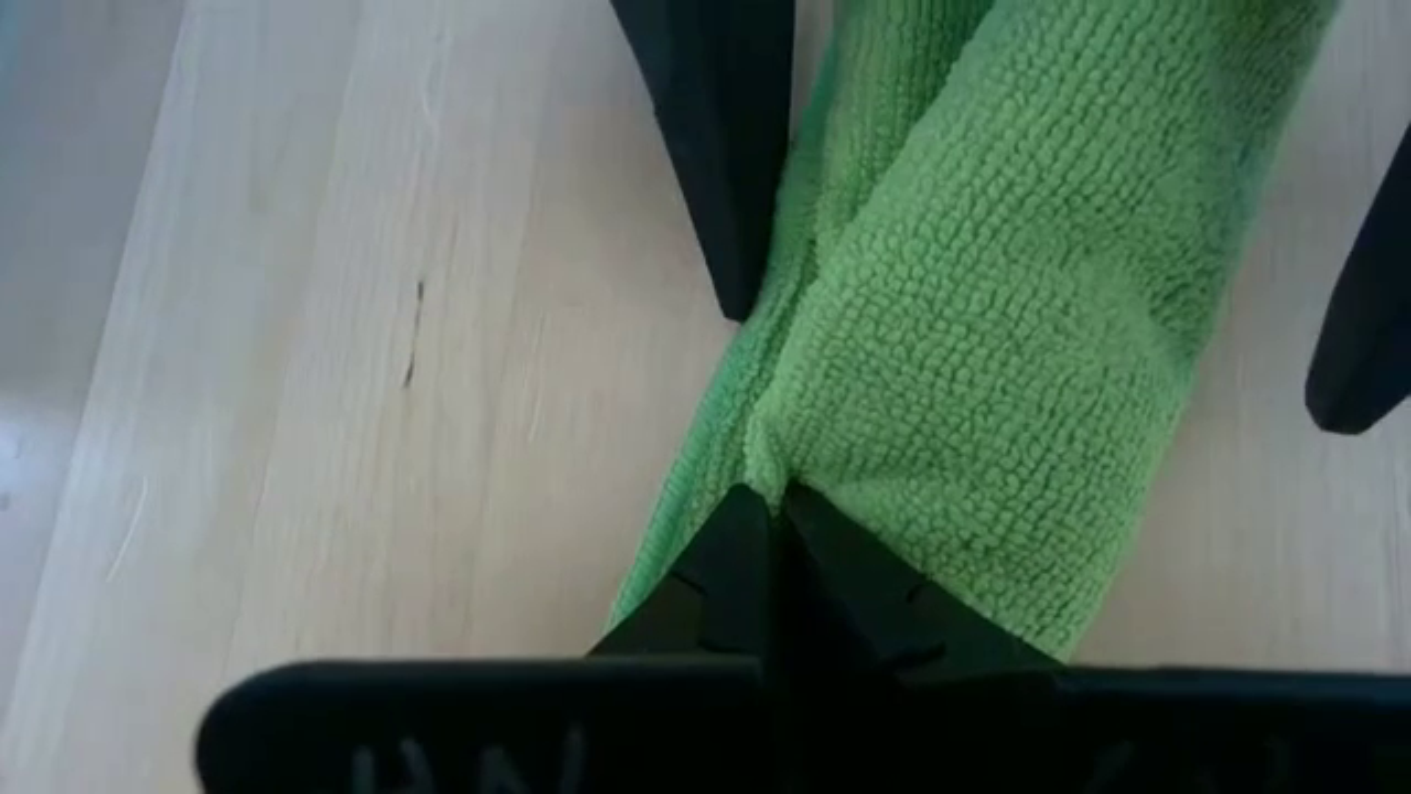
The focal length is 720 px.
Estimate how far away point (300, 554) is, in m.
0.131
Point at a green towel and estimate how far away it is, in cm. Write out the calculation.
Pixel: (1041, 133)
Edge pixels: (777, 234), (1190, 390)
Size in pixels = sqrt((1190 - 777)^2 + (390 - 234)^2) = 441 px
Real size: about 6.7 cm
Depth = focal length * real size / size in pixels = 720 * 6.7 / 441 = 10.9 cm
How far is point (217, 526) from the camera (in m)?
0.136
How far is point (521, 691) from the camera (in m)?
0.034
